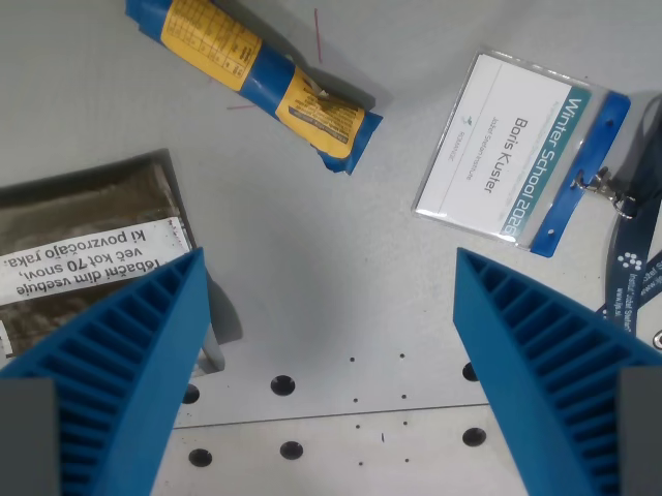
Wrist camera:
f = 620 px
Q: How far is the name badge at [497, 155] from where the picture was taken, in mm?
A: About 388 millimeters.
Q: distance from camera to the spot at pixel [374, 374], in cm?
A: About 45.6 centimeters.
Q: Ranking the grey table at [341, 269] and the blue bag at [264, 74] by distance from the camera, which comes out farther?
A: The grey table.
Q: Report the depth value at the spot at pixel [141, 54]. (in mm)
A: About 362 millimeters.
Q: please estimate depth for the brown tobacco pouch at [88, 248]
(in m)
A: About 0.406 meters.
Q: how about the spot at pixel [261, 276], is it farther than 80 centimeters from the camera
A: Nope.
